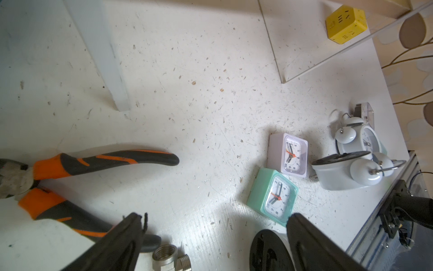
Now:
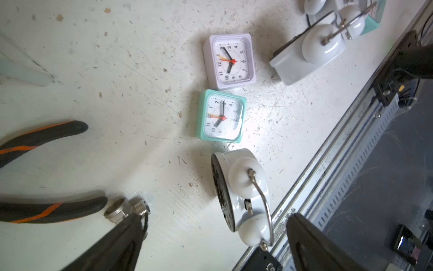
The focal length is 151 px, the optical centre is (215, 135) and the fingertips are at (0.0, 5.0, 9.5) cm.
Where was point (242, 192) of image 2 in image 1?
out of view
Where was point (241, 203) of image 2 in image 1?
out of view
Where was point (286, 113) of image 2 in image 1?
[316, 212]
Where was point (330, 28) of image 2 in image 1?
[375, 164]
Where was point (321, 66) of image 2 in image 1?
[364, 187]
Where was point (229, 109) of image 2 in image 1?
[282, 192]
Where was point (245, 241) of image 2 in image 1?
out of view
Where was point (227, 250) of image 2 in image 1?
out of view
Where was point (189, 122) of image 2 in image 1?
[245, 189]
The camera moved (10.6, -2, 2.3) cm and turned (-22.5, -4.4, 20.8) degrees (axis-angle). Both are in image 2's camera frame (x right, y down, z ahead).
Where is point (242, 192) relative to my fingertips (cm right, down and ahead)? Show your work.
In image 1: out of view, so can't triangulate
Depth by eye ~ 13.5 cm
Right of the camera ~ 2.4 cm
Down from the camera ~ 4.8 cm
Offset = (right, down, depth) - fingertips = (2.4, 4.8, 13.5) - (0.0, 5.0, 9.5) = (2.4, -0.2, 4.0) cm
Between the fingers? no
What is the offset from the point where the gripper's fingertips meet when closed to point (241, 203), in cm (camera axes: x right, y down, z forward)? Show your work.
In image 1: out of view, so can't triangulate
Depth by eye ~ 14.2 cm
Right of the camera ~ 2.5 cm
Down from the camera ~ 6.0 cm
Offset = (right, down, depth) - fingertips = (2.5, 6.0, 14.2) - (0.0, 5.0, 9.5) = (2.5, 1.0, 4.7) cm
Between the fingers? no
